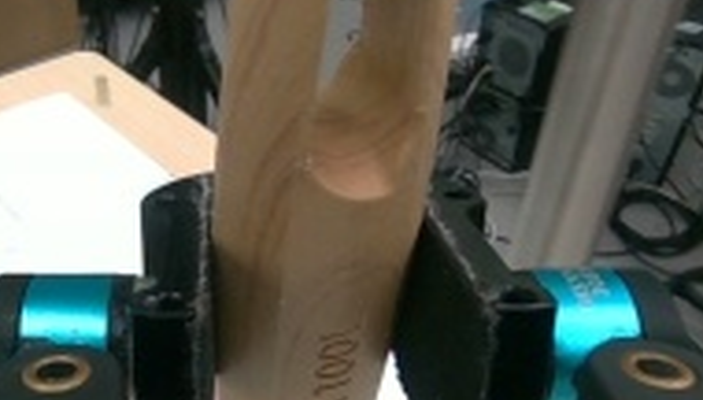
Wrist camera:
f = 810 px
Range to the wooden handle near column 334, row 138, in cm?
about 8.9cm

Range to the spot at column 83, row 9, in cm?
about 226.8cm

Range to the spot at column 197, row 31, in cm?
about 164.6cm

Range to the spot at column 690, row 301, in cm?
about 149.8cm

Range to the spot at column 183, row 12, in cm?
about 161.7cm

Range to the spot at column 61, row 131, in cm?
about 72.1cm

